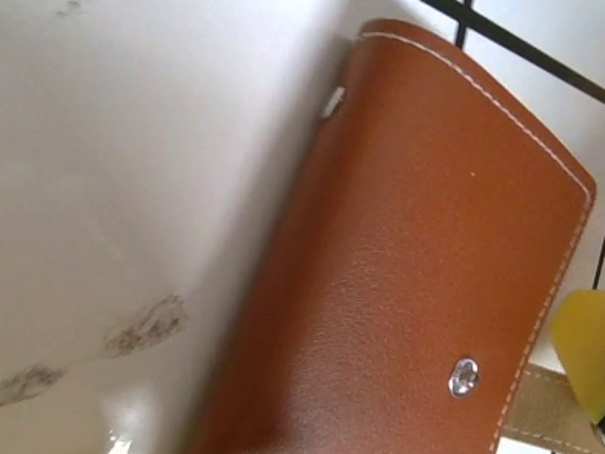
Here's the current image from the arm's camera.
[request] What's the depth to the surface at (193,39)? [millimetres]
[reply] 94 mm.
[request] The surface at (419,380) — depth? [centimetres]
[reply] 11.9 cm.
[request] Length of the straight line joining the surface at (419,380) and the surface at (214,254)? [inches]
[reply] 1.9 in.
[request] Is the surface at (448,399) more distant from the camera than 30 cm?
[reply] No.
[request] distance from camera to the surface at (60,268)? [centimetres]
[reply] 8.6 cm.
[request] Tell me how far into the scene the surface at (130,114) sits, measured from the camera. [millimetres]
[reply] 89 mm.
